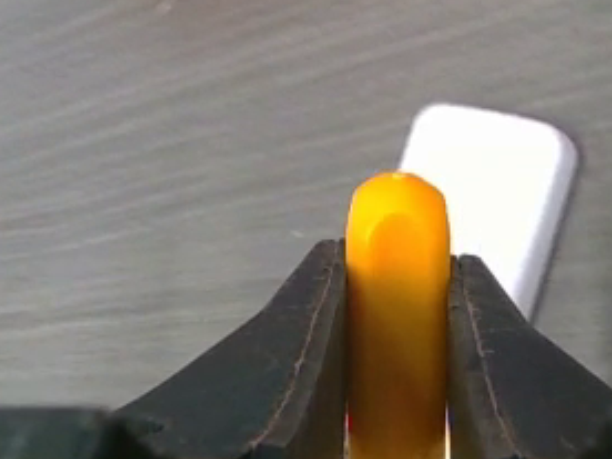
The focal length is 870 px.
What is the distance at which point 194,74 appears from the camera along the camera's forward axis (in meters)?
0.375

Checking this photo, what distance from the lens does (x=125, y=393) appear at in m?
0.360

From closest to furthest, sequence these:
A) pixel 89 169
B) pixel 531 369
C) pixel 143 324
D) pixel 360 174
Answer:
pixel 531 369 < pixel 360 174 < pixel 143 324 < pixel 89 169

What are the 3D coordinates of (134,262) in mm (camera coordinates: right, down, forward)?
(-70, 13, 373)

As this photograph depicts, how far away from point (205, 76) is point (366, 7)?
8.4cm

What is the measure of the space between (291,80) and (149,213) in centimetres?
8.6

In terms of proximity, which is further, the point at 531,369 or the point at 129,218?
the point at 129,218

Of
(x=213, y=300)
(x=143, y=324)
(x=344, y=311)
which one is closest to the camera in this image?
(x=344, y=311)

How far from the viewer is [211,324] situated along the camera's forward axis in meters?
0.337

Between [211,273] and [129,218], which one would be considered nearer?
[211,273]

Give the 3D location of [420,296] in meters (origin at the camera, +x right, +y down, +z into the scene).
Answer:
(0.017, 0.009, 0.125)

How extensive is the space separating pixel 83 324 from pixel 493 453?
0.337m

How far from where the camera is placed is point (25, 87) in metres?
0.457

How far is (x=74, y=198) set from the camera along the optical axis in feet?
1.347

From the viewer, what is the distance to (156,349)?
354 mm

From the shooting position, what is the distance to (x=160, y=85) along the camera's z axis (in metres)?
0.388

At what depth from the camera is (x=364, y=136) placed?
30.7 centimetres

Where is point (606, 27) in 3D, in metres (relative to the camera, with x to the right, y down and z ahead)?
(0.092, -0.062, 0.253)

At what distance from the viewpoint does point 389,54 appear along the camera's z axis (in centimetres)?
30.8

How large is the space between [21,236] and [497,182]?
0.862 feet

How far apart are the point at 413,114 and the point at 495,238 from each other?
0.218ft

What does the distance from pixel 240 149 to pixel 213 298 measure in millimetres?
59

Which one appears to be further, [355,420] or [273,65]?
[273,65]
